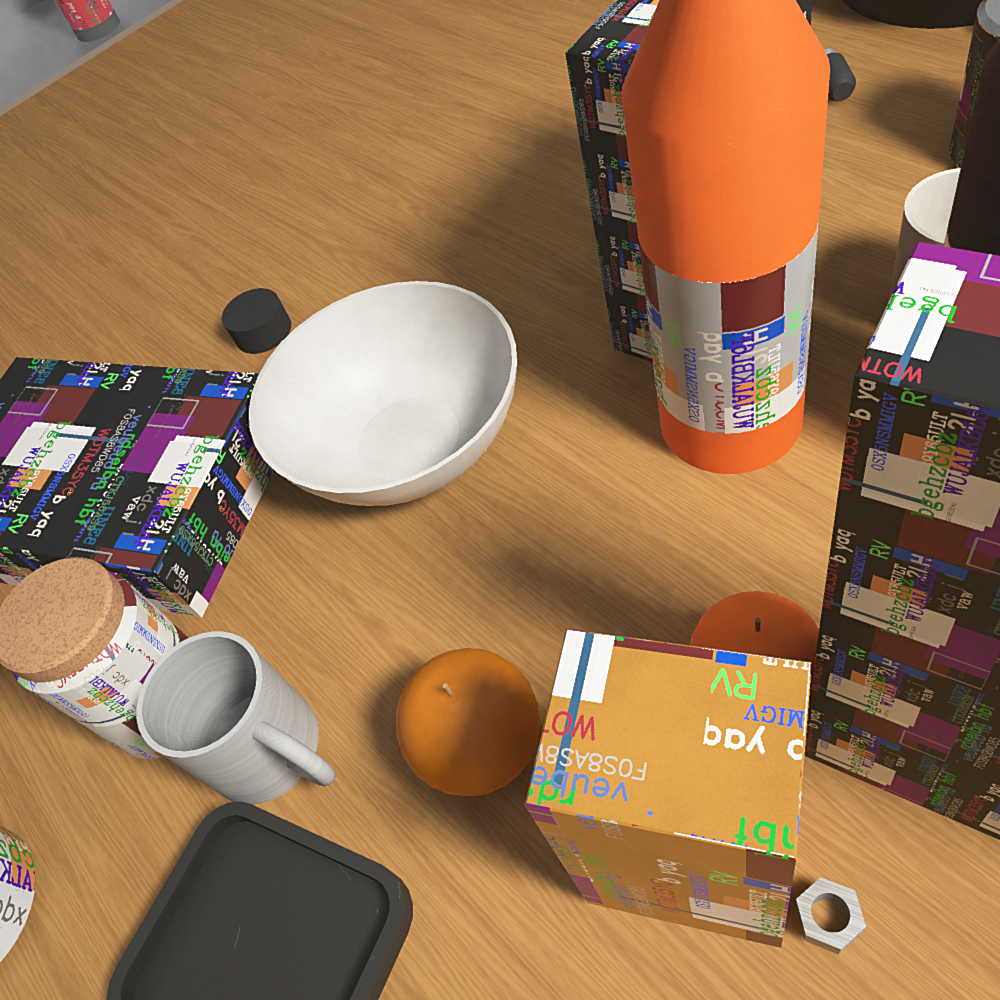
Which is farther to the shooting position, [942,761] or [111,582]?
[111,582]

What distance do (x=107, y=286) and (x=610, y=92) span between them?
53.4 cm

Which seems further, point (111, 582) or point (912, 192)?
point (912, 192)

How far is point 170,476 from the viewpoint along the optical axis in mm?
579

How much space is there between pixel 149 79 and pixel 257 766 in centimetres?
86.6

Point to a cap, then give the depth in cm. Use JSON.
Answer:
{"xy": [256, 320], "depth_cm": 70.3}

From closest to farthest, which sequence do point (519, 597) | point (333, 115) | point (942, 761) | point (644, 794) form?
point (644, 794)
point (942, 761)
point (519, 597)
point (333, 115)

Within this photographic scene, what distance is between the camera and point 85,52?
3.568ft

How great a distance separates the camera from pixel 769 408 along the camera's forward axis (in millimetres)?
514

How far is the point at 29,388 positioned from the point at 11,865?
0.335m

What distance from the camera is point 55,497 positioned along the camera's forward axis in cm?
59.1

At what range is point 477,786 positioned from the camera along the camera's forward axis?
1.451ft

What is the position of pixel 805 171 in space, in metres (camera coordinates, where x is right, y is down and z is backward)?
(0.133, -0.144, -0.400)

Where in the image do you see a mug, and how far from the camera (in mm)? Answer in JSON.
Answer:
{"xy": [213, 703], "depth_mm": 523}

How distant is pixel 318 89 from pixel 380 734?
2.303ft

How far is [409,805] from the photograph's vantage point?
1.590ft

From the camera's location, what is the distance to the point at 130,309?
788mm

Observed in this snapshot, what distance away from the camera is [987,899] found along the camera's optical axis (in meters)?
0.404

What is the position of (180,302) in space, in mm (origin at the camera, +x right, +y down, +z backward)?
(-272, -168, -779)
